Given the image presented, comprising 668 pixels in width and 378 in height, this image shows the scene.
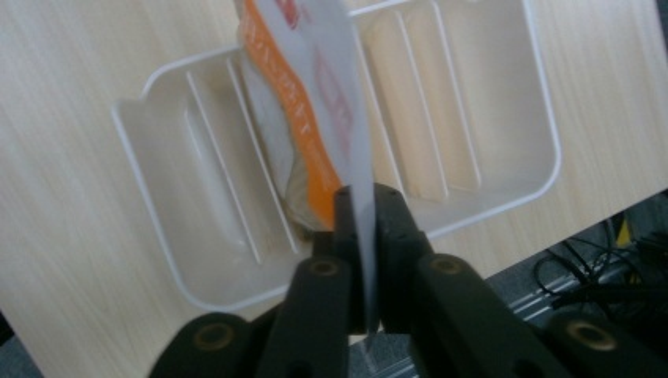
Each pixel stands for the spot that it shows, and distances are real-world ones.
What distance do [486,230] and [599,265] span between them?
1.02 meters

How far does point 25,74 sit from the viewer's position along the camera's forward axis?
0.781 feet

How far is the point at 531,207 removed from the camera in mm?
314

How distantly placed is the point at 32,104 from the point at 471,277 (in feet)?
1.00

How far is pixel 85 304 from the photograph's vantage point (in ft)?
0.86

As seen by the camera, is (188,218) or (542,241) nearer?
(188,218)

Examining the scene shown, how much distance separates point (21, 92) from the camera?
0.24 metres

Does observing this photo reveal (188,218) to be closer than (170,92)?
No

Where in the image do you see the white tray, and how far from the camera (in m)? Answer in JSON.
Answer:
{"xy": [159, 229], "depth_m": 0.175}

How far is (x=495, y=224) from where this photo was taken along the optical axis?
1.013 ft

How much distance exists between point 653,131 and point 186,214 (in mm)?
426

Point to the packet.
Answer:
(315, 103)

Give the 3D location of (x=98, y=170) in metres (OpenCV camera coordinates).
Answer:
(-0.174, -0.013, 0.252)

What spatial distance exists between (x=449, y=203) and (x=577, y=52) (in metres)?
0.19

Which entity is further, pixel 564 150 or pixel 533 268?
pixel 533 268

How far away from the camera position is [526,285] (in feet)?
3.40

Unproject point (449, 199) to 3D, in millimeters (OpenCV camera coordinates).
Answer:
(89, 8, 261)

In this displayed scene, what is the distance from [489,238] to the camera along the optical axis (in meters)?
0.31

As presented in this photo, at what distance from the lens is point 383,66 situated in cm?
25.5
